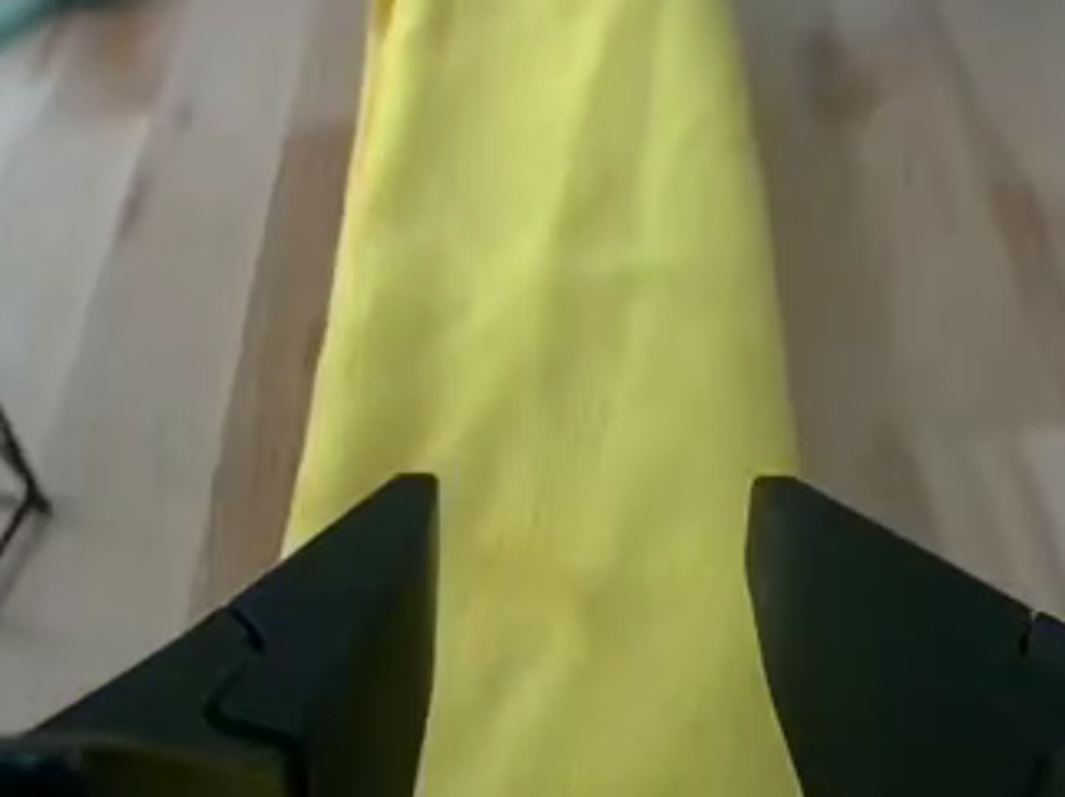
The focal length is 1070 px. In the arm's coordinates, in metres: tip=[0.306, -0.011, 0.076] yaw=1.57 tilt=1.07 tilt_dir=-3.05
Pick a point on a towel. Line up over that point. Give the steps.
Towel: pixel (557, 236)
Spot straight below the gripper: (655, 744)
Offset right in the picture ≈ -0.010 m
Offset up in the picture ≈ 0.101 m
Picture right, in the arm's axes = (cos(yaw), sin(yaw)) = (cos(1.57), sin(1.57)) = (0.001, 1.000)
Picture up, in the arm's axes = (-sin(yaw), cos(yaw)) = (-1.000, 0.001)
Move = offset right × picture right + offset up × picture up = -0.010 × (0.001, 1.000) + 0.101 × (-1.000, 0.001) = (-0.101, -0.010) m
Goal = tip + move = (0.306, -0.011) + (-0.101, -0.010) = (0.205, -0.021) m
Length of the move = √((-0.101)² + (-0.010)²) = 0.101 m
Already lined up (within 0.02 m)? 0.101 ≥ 0.02, so no
